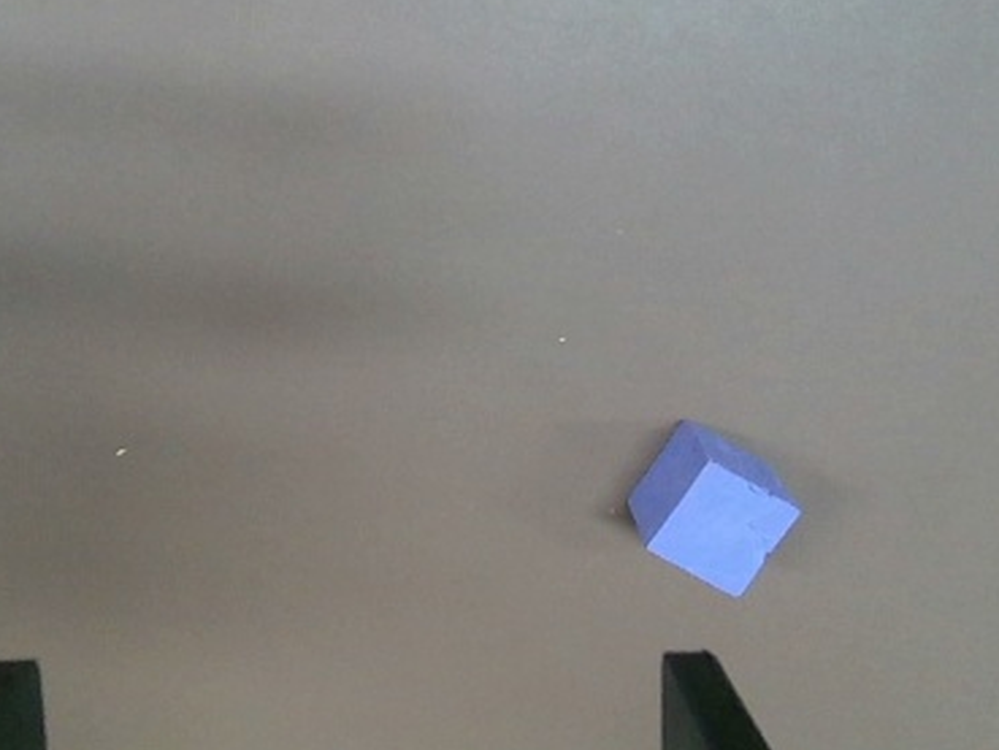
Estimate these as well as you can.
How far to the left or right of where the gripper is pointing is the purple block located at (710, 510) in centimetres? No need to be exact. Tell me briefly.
Should be 16cm right.
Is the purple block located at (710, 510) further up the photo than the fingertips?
Yes.
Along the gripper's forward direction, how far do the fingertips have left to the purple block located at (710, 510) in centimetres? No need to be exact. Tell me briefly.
Roughly 36cm.
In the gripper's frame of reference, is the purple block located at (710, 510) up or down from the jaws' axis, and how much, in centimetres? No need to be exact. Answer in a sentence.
It's 10cm down.
